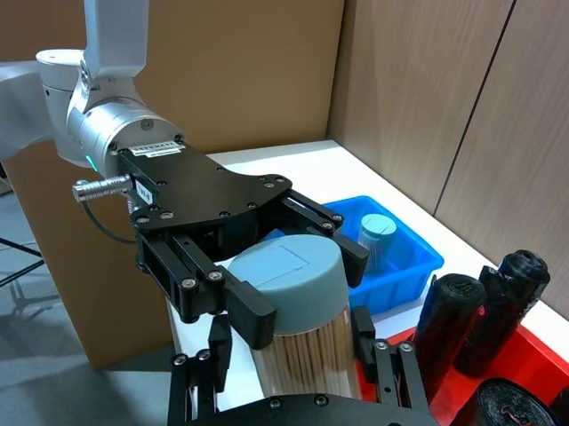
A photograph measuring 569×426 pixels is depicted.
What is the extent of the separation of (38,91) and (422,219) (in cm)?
60.5

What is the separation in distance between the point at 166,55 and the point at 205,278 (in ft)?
2.139

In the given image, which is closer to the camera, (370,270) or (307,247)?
(307,247)

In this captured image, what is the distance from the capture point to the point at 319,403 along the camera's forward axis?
0.114 metres

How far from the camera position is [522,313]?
334 mm

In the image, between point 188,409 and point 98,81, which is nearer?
point 188,409

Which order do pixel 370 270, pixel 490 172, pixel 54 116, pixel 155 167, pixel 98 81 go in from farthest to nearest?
pixel 490 172 → pixel 370 270 → pixel 54 116 → pixel 98 81 → pixel 155 167

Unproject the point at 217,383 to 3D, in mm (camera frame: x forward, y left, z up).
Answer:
(138, 26, -68)

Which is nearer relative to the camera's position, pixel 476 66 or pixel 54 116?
pixel 54 116

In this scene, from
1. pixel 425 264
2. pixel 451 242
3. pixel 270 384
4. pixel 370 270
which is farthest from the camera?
pixel 451 242

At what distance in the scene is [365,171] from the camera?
798 millimetres

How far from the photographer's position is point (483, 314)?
0.357m

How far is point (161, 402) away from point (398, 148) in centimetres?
88.4

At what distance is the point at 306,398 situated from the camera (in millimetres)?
115

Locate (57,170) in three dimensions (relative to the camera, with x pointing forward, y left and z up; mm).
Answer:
(650, 422, 80)

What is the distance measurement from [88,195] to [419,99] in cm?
61.4

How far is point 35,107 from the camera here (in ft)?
0.931

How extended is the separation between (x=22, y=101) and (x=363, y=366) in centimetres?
31.5

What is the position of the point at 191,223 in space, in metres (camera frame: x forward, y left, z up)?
(0.152, 0.040, -0.004)

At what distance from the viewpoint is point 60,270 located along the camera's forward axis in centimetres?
76.6

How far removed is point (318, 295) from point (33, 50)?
65.2 cm

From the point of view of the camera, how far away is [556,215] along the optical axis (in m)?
0.469

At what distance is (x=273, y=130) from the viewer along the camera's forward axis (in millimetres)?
856
